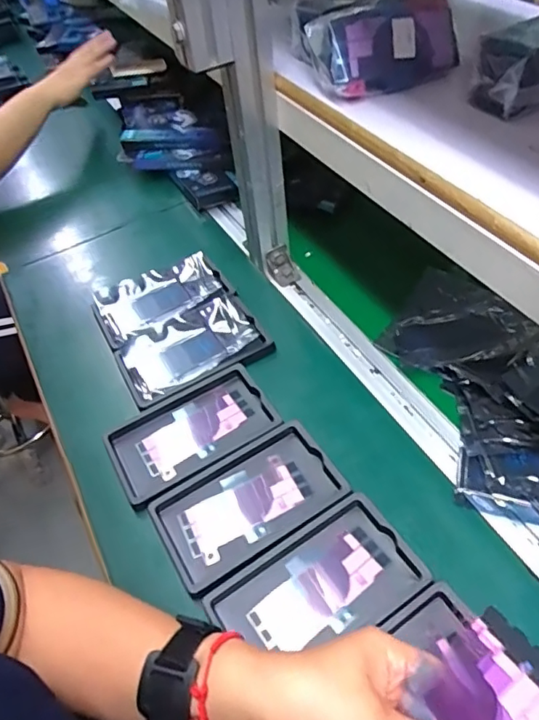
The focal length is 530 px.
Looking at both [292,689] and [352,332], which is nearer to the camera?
[292,689]

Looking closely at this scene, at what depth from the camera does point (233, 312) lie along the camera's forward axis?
61.6 centimetres

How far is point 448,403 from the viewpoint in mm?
537

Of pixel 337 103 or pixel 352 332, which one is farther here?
pixel 352 332

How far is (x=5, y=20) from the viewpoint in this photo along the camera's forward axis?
1.169m

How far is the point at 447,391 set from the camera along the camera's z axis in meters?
0.540

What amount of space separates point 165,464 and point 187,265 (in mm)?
272

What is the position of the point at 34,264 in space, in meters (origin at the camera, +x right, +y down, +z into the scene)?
(-0.322, -0.131, 0.732)

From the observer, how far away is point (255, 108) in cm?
52.5

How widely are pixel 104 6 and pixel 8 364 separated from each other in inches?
30.28

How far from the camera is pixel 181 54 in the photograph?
1.578 feet

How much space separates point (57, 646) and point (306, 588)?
0.184 meters

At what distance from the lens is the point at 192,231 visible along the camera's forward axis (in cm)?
76.8

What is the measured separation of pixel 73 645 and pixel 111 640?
2.5cm

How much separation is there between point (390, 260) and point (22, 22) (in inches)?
42.60

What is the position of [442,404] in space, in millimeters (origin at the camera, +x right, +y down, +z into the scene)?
(174, 44, 539)

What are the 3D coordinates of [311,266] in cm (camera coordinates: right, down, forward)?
(5.4, -12.1, 69.2)

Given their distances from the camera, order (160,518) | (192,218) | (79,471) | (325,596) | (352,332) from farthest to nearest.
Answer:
(192,218) → (352,332) → (79,471) → (160,518) → (325,596)

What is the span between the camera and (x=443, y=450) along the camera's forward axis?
0.497m

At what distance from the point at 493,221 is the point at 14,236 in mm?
702

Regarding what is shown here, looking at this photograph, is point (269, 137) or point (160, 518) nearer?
point (160, 518)

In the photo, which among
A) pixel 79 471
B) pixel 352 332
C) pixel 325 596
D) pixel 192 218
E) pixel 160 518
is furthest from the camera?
pixel 192 218

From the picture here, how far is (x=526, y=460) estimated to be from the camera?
46.3 centimetres
